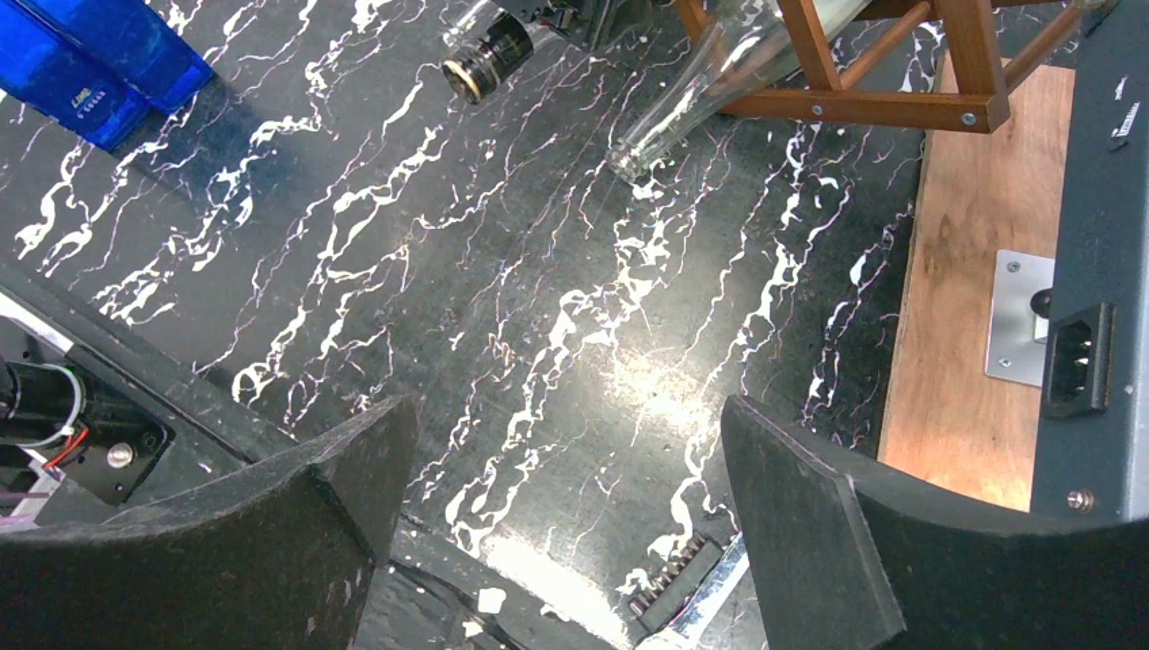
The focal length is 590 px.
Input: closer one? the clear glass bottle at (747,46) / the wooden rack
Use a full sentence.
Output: Between the clear glass bottle at (747,46) and the wooden rack, the one closer to the camera is the wooden rack.
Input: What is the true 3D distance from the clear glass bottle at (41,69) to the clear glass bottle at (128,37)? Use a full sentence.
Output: The straight-line distance between the clear glass bottle at (41,69) and the clear glass bottle at (128,37) is 6.5 centimetres.
